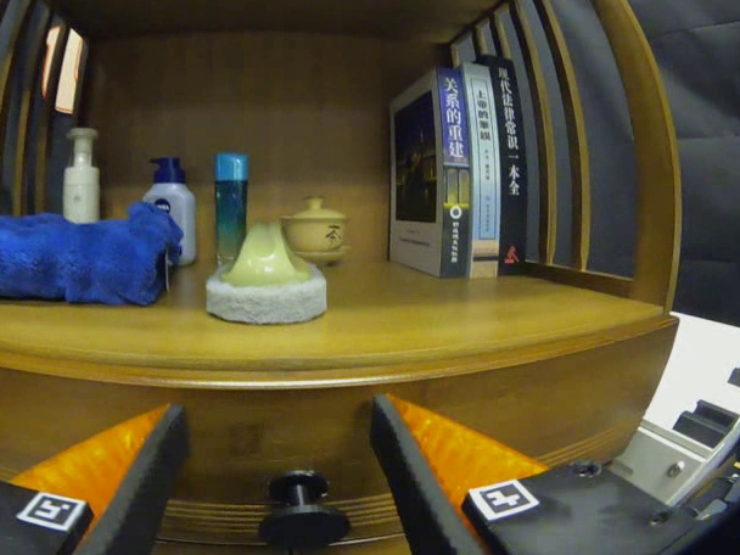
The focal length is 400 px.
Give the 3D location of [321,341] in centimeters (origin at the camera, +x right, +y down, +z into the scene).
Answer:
(-2.3, 3.7, 20.0)

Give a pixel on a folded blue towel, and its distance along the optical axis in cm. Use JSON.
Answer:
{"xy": [57, 256], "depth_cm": 20.6}

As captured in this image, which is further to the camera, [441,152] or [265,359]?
[441,152]

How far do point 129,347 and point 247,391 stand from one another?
0.206 ft

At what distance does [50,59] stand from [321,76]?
389 mm

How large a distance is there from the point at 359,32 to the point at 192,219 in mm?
415

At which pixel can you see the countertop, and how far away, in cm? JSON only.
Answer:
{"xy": [410, 319], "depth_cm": 24.9}

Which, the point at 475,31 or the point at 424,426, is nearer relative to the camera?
the point at 424,426

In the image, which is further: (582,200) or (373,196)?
(373,196)

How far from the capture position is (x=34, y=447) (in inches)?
5.29

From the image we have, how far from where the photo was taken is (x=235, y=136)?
1.633 feet

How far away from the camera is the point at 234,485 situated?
162 millimetres

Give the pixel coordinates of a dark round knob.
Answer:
(301,511)

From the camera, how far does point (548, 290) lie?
1.111 ft

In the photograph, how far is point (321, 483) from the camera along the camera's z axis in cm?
16.6

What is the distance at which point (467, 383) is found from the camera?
0.189 meters

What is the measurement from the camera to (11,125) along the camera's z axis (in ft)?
0.884

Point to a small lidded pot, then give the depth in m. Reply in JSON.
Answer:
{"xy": [317, 230], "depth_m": 0.462}

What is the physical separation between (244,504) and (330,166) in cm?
48.7

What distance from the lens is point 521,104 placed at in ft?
1.363

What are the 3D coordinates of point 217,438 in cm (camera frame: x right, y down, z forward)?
(-6.4, 8.6, 15.8)
